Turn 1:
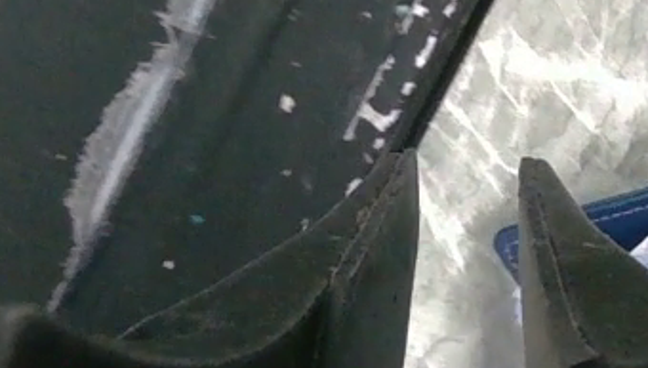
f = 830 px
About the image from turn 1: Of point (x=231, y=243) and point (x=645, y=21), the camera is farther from point (x=231, y=243).
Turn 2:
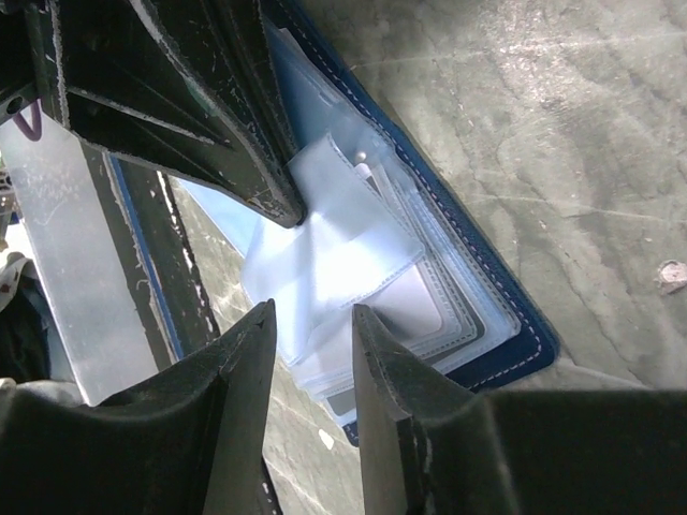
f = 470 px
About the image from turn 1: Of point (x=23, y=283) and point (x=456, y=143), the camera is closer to point (x=456, y=143).
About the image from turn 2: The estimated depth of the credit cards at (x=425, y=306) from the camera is 5.4 inches.
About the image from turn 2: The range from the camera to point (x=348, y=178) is 5.7 inches.
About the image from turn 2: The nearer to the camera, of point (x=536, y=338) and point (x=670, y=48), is point (x=670, y=48).
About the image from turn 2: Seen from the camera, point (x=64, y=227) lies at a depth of 18.6 inches.
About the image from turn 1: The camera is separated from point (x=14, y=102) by 9.9 inches.
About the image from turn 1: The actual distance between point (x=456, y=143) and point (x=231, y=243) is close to 2.8 inches.
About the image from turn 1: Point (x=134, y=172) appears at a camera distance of 9.9 inches.
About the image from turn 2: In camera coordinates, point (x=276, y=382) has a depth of 9.3 inches.
